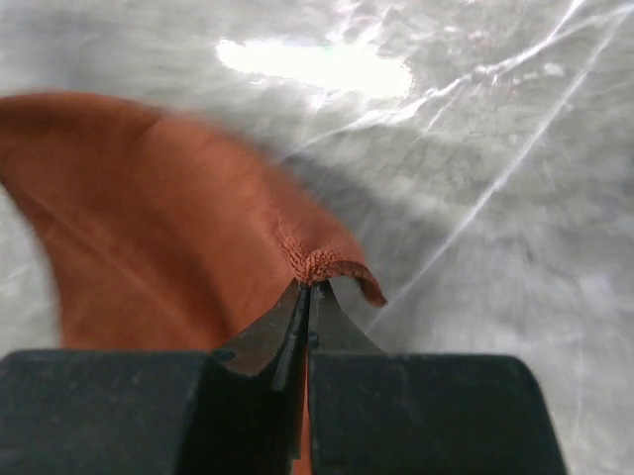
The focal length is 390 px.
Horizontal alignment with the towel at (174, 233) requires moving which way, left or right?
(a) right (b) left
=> b
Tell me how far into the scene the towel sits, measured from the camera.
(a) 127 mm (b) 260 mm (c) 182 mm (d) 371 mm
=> b
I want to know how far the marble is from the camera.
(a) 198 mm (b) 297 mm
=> a
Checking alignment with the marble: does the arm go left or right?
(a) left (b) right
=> b
